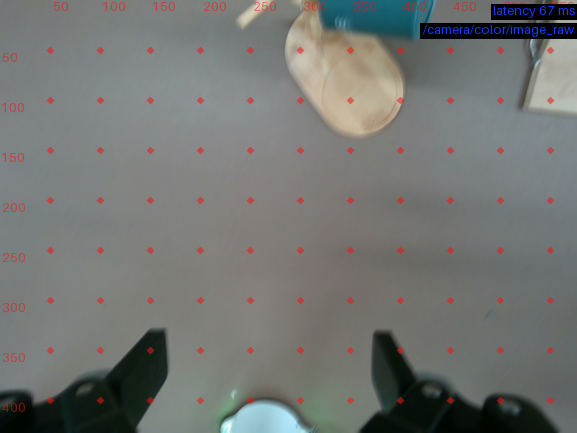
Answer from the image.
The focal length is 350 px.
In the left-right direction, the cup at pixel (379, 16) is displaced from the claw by 9 cm right.
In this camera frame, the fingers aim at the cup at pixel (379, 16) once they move up.
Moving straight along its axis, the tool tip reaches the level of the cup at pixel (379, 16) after 18 cm.
